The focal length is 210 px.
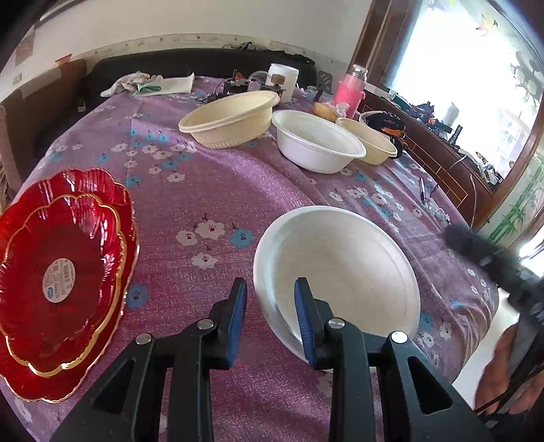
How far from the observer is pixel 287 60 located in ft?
3.99

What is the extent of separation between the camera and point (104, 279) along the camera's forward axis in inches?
4.55

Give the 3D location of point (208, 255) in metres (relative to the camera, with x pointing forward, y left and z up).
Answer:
(0.169, 0.052, -0.022)

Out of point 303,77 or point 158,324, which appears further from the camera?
point 303,77

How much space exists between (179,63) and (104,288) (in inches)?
62.88

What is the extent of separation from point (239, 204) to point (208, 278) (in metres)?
0.09

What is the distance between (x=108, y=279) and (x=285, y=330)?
12.5 cm

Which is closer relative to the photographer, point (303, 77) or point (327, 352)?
point (327, 352)

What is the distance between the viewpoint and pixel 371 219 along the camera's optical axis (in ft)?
0.85

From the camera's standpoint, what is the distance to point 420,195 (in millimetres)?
372

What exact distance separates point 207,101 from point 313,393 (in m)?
0.54

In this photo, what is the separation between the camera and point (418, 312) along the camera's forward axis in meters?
0.12

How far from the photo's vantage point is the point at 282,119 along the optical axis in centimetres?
29.3

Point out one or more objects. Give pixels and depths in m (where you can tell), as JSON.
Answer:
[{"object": "table", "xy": [218, 190], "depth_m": 0.225}, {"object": "window", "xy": [469, 78]}]

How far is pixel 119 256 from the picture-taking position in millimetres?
117

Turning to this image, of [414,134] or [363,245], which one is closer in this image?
[363,245]

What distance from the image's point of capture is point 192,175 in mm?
232

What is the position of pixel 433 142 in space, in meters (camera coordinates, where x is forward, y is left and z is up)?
(0.793, -0.864, 0.459)
